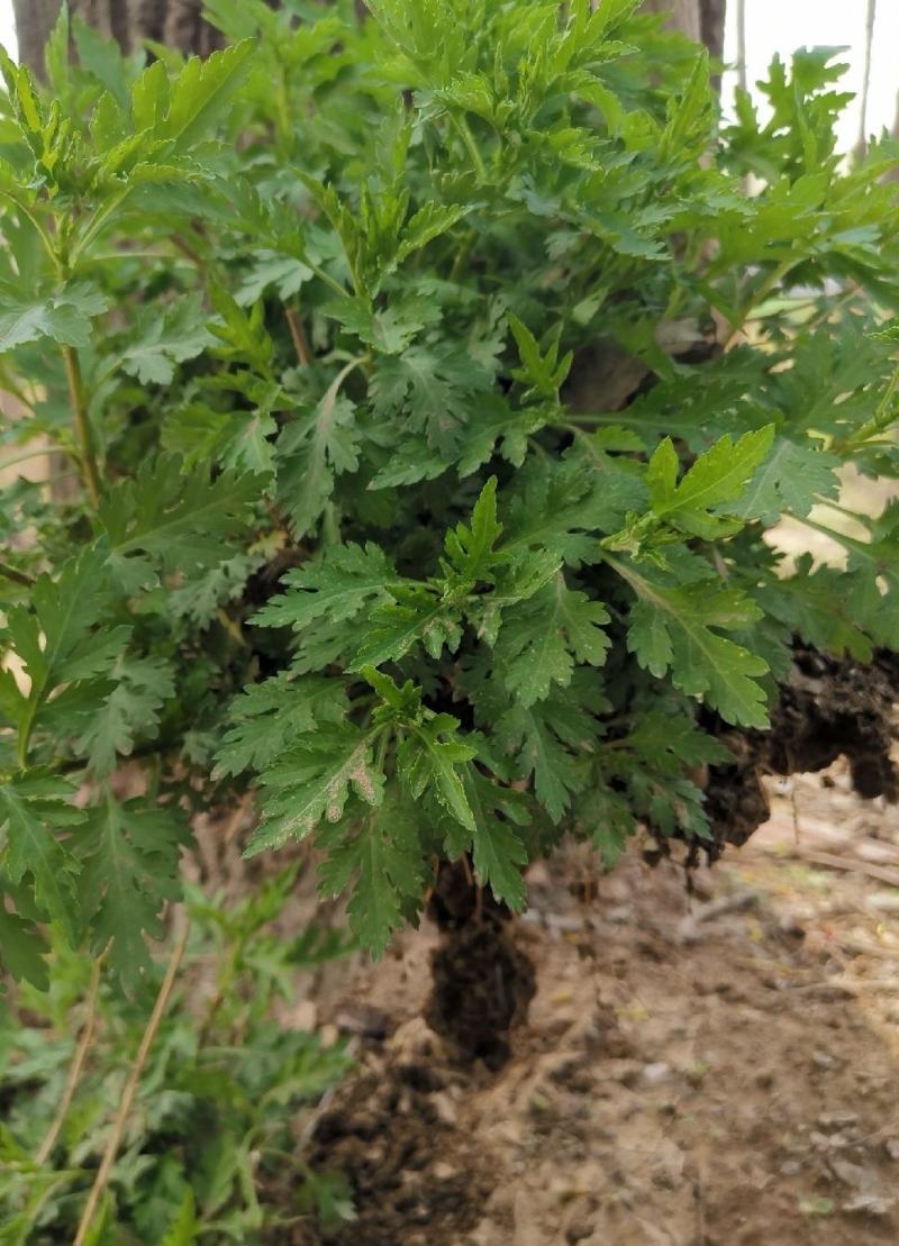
When you look at this photo, can you tell me which of the two, the green stem at (x=82, y=424) or the plant stem at (x=72, y=1066), is positioned farther away from the camera that took it? the plant stem
Please compute the straight-line distance between the serrated green leaf at (x=126, y=879) and the plant stem at (x=72, y=1066). Answer in cm. 22.3 centimeters
How wide does the green stem at (x=82, y=424) measure (cm)? 0.6 centimeters
Teleop here, how wide is the plant stem at (x=72, y=1066) so I can set the jaws (cm)? 0.5 centimeters
How far is the serrated green leaf at (x=126, y=879) from me, looking through this camera (cm)? 44.7 centimeters
